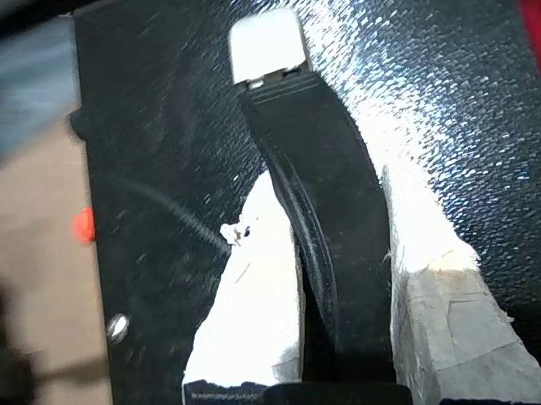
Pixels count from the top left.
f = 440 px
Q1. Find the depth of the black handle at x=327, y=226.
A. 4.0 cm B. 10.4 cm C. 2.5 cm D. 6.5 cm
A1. B. 10.4 cm

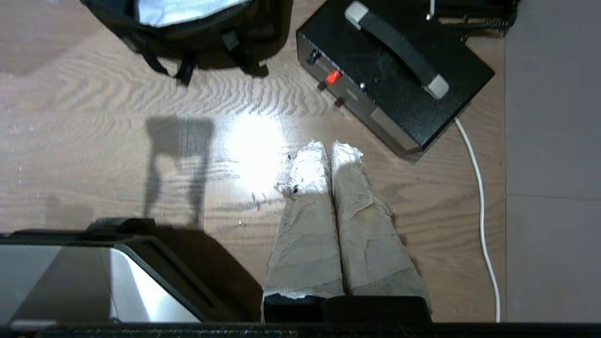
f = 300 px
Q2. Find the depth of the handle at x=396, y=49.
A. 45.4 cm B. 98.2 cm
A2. A. 45.4 cm

